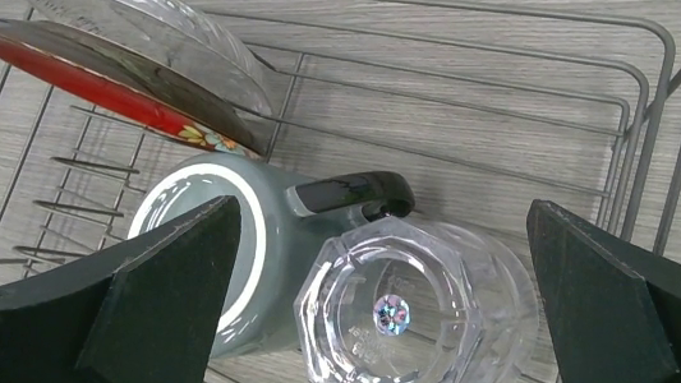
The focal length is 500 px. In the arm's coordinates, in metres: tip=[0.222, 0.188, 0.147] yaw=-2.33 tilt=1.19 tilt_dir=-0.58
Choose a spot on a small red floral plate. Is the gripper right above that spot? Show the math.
Small red floral plate: pixel (95, 69)
Spot straight below the gripper: (410, 223)
Error right in the picture ≈ -0.127 m
Error up in the picture ≈ 0.066 m
Picture right, in the arm's axes = (cos(yaw), sin(yaw)) = (cos(-2.33), sin(-2.33)) = (-0.688, -0.725)
Picture up, in the arm's axes = (-sin(yaw), cos(yaw)) = (0.725, -0.688)
Move = error right × picture right + error up × picture up = -0.127 × (-0.688, -0.725) + 0.066 × (0.725, -0.688) = (0.135, 0.047) m
Goal = tip + move = (0.222, 0.188) + (0.135, 0.047) = (0.357, 0.235) m
Distance to move = √(0.135² + 0.047²) = 0.143 m
Lined up (within 0.02 m)? 0.143 ≥ 0.02, so no
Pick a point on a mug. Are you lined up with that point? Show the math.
Mug: pixel (293, 211)
Spot straight below the gripper: (410, 223)
Error right in the picture ≈ -0.051 m
Error up in the picture ≈ 0.008 m
Picture right, in the arm's axes = (cos(yaw), sin(yaw)) = (cos(-2.33), sin(-2.33)) = (-0.688, -0.725)
Picture up, in the arm's axes = (-sin(yaw), cos(yaw)) = (0.725, -0.688)
Move = error right × picture right + error up × picture up = -0.051 × (-0.688, -0.725) + 0.008 × (0.725, -0.688) = (0.041, 0.031) m
Goal = tip + move = (0.222, 0.188) + (0.041, 0.031) = (0.263, 0.219) m
Distance to move = √(0.041² + 0.031²) = 0.051 m
Lined up (within 0.02 m)? 0.051 ≥ 0.02, so no
